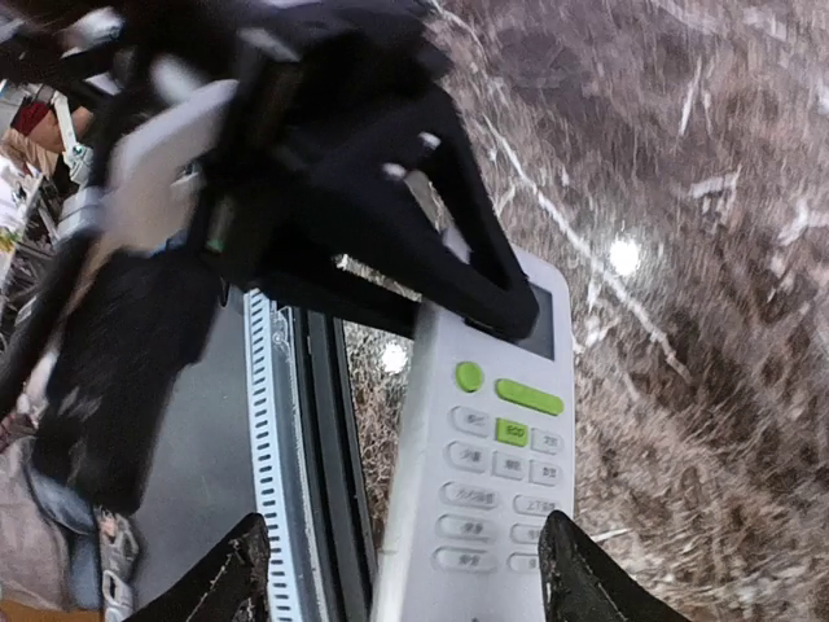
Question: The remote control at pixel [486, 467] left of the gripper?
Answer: no

